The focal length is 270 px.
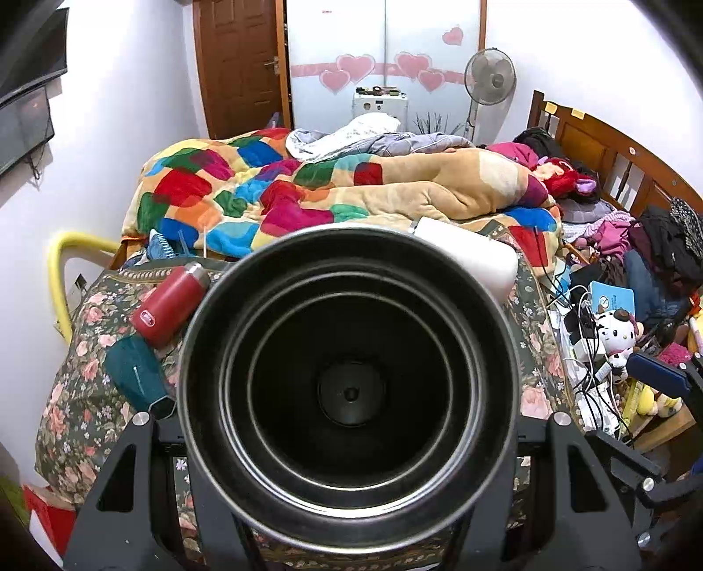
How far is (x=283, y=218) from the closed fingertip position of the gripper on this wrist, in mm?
505

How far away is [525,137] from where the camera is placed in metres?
1.08

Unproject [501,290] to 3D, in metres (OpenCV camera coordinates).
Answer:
(0.173, 0.009, 0.280)

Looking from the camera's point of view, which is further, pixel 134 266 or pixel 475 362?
pixel 134 266

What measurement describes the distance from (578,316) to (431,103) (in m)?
2.02

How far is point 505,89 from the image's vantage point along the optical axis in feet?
4.04

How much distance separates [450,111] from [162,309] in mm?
2335

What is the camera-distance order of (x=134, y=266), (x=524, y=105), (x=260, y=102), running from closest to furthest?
(x=134, y=266) → (x=524, y=105) → (x=260, y=102)

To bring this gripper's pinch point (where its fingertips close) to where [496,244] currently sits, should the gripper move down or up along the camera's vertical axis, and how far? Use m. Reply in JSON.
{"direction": "up", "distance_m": 0.081}

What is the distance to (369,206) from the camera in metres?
0.66

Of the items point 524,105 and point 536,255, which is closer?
point 536,255

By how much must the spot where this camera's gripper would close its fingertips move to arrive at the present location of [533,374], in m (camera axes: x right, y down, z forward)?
(0.222, 0.077, 0.131)

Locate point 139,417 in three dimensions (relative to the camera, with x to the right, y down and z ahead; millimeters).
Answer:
(-72, 45, 61)

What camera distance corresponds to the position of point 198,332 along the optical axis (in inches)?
2.68

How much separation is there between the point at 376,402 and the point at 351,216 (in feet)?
1.81

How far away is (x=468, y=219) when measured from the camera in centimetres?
63.4

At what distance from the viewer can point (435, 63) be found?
150.3 centimetres

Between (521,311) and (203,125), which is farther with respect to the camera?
(203,125)

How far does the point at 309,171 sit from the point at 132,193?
143.4 centimetres

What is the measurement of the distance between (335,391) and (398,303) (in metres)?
0.06

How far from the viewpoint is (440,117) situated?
1.82 metres

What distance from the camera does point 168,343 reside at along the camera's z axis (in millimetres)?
302

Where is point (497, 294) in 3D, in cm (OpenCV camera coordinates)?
(16.9, 1.2, 28.3)

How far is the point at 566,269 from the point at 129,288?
1.26m

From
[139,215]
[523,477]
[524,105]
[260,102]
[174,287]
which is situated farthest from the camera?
[260,102]

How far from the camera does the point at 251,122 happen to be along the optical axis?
223.1 centimetres

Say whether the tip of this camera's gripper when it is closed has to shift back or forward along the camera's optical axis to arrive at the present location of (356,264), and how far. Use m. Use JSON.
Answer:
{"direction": "back", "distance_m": 0.035}
